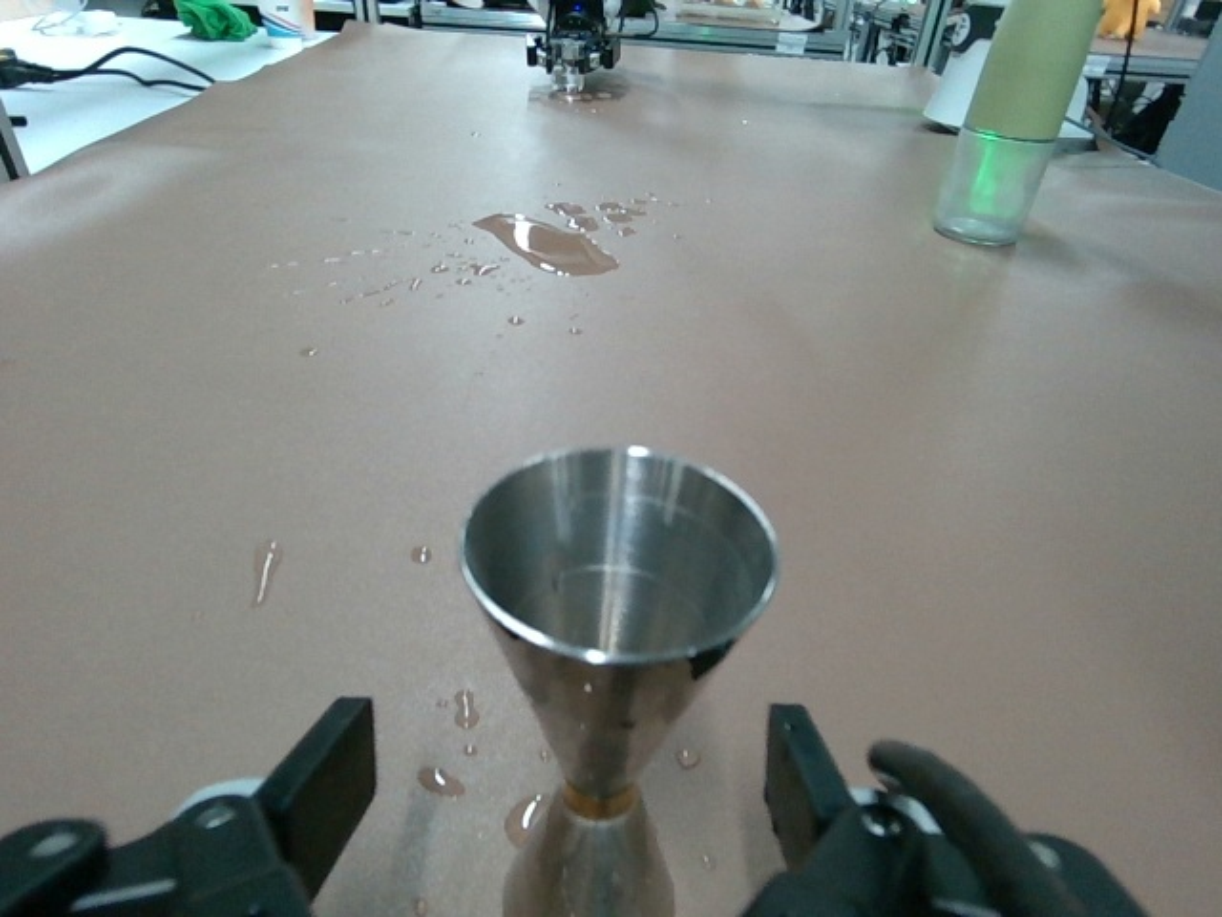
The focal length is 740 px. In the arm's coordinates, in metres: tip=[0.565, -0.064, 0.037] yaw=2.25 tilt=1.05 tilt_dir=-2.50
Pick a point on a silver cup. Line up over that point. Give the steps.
Silver cup: pixel (621, 564)
Going straight down, the gripper lands at: (570, 746)
Error right in the image ~ 0.009 m
Error up in the image ~ 0.002 m
Image right, in the arm's axes = (cos(yaw), sin(yaw)) = (cos(2.25), sin(2.25)) = (-0.628, 0.778)
Image up, in the arm's axes = (-sin(yaw), cos(yaw)) = (-0.778, -0.628)
Move = error right * image right + error up * image up = 0.009 * (-0.628, 0.778) + 0.002 * (-0.778, -0.628) = (-0.007, 0.006) m
New position = tip + move = (0.565, -0.064) + (-0.007, 0.006) = (0.558, -0.058) m
Distance to move = sqrt((-0.007)**2 + 0.006**2) = 0.009 m
Already lined up (within 0.02 m)? 0.009 < 0.02, so yes
